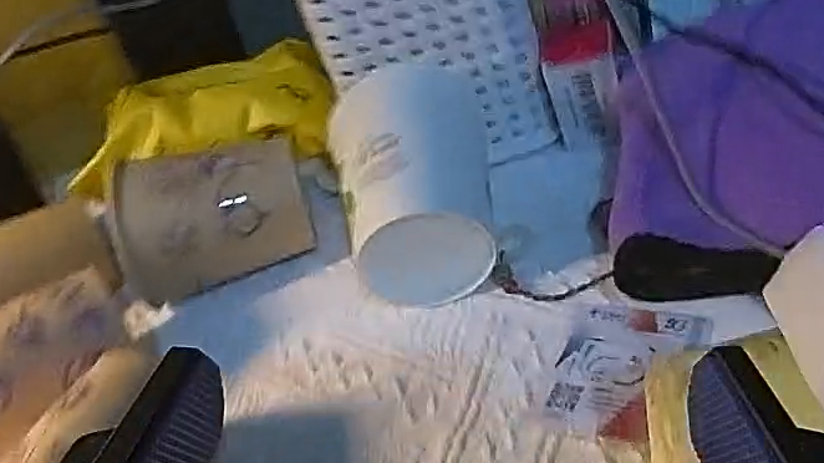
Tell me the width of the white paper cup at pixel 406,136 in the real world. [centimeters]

5.7 cm or so.

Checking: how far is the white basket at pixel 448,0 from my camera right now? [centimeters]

Around 33.1 cm.

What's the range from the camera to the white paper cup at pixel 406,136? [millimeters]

Roughly 310 mm from the viewpoint.

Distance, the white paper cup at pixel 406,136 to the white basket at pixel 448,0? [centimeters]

6.5 cm or so.

